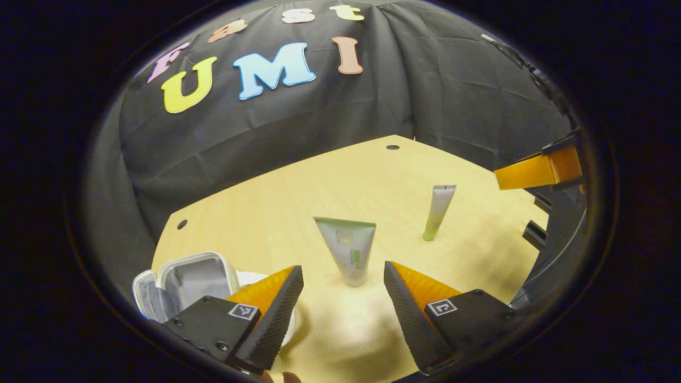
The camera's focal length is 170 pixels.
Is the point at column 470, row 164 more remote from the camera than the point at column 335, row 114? no
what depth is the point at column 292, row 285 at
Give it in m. 0.111 m
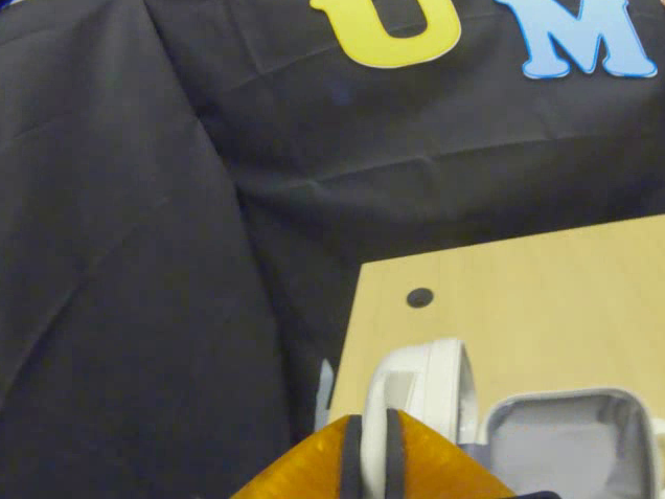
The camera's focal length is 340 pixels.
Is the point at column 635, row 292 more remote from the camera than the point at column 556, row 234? no
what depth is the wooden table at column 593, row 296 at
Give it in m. 0.551 m
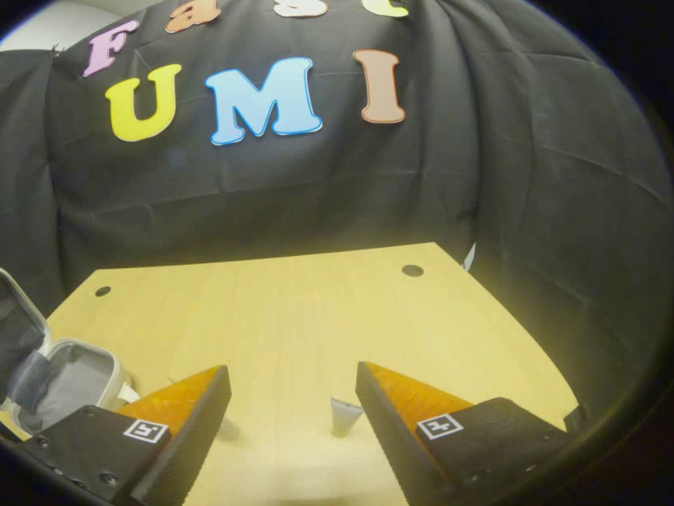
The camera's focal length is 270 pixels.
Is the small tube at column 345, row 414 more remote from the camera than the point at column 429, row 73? no
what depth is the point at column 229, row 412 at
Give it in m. 0.269 m
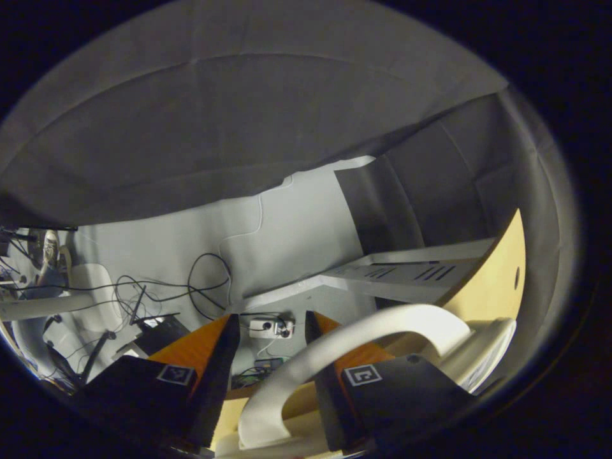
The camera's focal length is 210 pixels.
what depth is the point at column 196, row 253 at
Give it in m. 0.885 m
